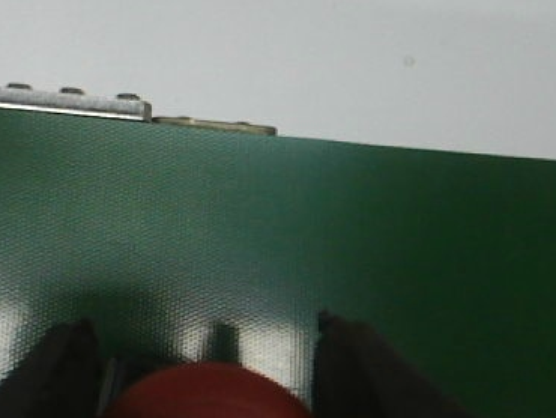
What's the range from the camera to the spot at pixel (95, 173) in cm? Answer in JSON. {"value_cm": 18}
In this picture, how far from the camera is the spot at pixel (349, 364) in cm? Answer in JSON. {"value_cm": 10}
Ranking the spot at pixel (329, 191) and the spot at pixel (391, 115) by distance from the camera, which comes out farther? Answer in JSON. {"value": "spot at pixel (391, 115)"}
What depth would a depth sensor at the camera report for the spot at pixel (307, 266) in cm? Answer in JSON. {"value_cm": 19}
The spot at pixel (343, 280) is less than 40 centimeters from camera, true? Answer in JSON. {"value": true}
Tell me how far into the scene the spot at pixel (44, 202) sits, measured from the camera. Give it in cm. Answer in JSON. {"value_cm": 18}
